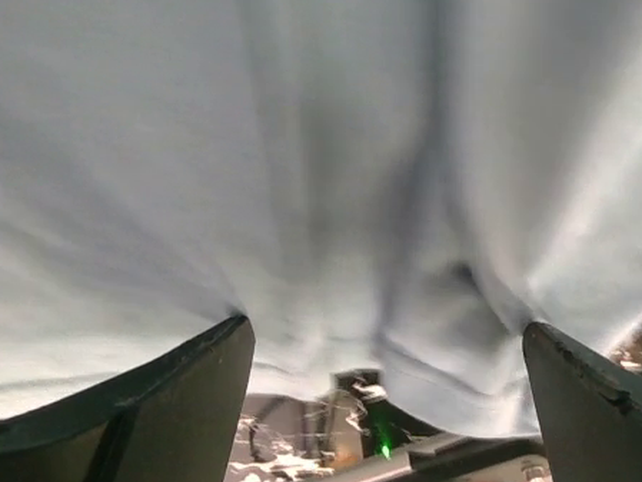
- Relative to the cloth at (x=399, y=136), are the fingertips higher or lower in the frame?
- lower
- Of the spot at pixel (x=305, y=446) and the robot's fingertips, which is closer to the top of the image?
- the robot's fingertips
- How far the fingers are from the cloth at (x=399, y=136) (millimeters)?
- 62 mm
